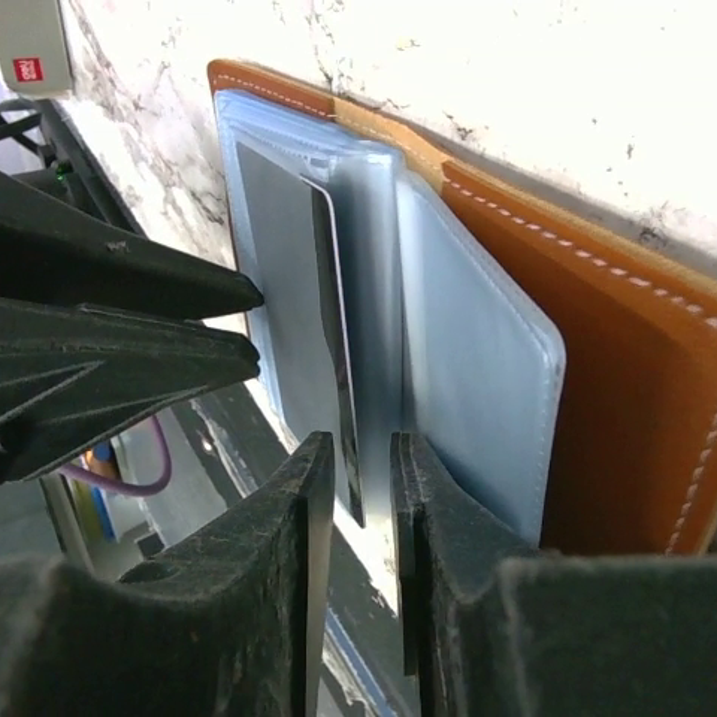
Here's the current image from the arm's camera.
Q1. What distance is the card holder at pixel 457,351 from the camera at? Roughly is fine. Reply in plain English.
A1. Approximately 0.11 m.

Q2. How far should you strafe to line up with the card holder at pixel 457,351? Roughly is fine. Reply in plain English.
A2. 0.02 m right or so.

